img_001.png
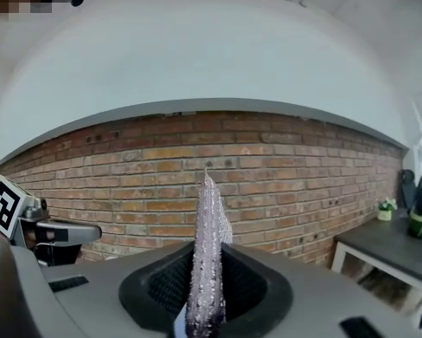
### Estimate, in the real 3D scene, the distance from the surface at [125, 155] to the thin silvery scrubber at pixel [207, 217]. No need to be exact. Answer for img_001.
Straight line: 60 cm.

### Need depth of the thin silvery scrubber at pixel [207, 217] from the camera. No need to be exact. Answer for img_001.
Roughly 10 cm from the viewpoint.

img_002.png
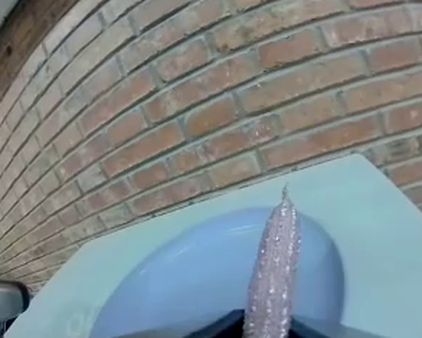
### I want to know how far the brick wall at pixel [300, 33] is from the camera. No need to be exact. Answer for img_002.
It's about 33 cm away.

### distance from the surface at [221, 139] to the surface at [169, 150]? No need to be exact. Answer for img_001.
About 23 cm, straight-line.

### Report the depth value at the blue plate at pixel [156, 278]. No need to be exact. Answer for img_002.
Approximately 25 cm.

